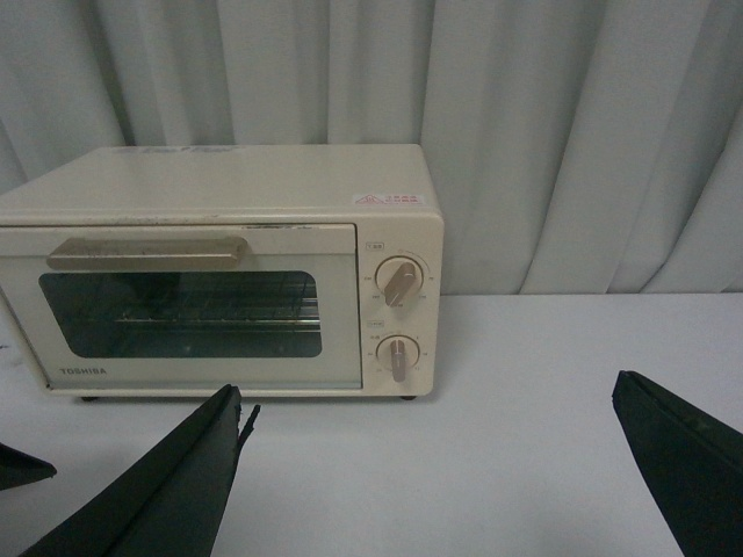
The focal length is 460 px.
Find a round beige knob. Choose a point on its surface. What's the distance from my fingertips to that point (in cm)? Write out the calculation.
Where the fingertips would meet: pixel (408, 387), depth ≈ 10.0 cm
Round beige knob: pixel (398, 275), depth ≈ 34.8 cm
Forward = object depth - fingertip depth = 34.8 - 10.0 = 24.8 cm
Right of the fingertips ≈ 1.2 cm
Down from the fingertips ≈ -2.9 cm
Distance = √(forward² + right² + down²) = √(24.8² + 1.2² + (-2.9)²) = 25.0 cm
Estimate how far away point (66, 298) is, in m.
0.383
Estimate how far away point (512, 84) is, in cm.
46.7
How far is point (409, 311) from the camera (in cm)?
36.9
